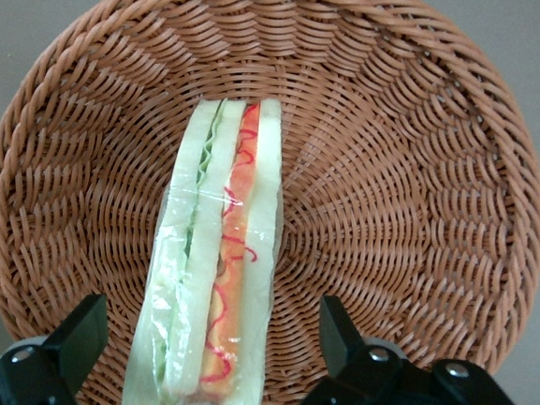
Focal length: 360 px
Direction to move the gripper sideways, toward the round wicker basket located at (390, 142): right.
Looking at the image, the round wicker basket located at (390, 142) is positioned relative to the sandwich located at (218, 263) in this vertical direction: up.
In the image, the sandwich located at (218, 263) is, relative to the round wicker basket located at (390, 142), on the left.
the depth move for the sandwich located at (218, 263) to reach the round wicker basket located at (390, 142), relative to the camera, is farther
